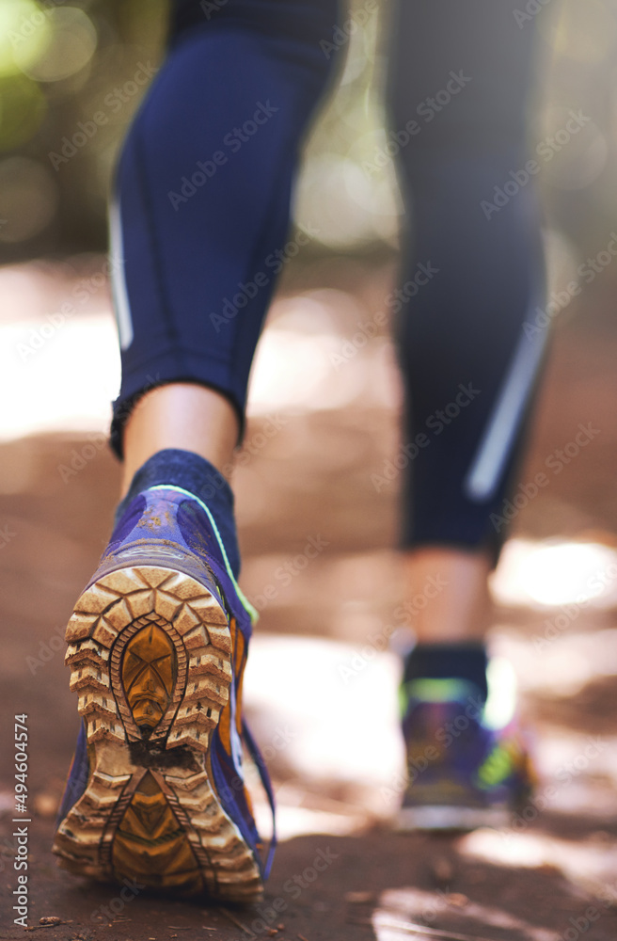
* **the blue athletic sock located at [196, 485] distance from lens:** 75.8 cm
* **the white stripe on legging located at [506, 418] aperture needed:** 2.0 cm
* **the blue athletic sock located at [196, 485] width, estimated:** 7.2 cm
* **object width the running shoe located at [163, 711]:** 8.3 cm
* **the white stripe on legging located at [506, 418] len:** 14.4 cm
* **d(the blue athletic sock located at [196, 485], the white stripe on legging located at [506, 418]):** 30.4 cm
